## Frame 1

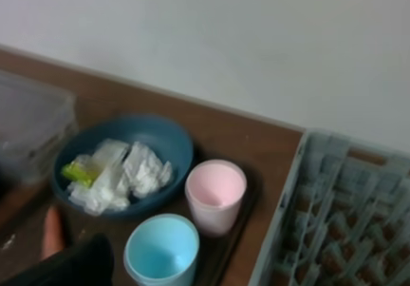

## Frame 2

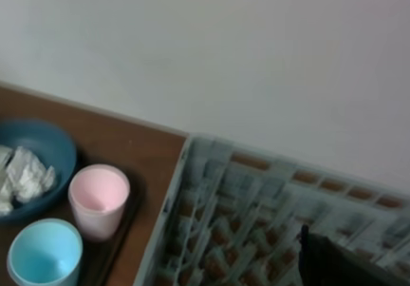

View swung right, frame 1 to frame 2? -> yes
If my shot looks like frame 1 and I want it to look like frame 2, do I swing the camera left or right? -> right
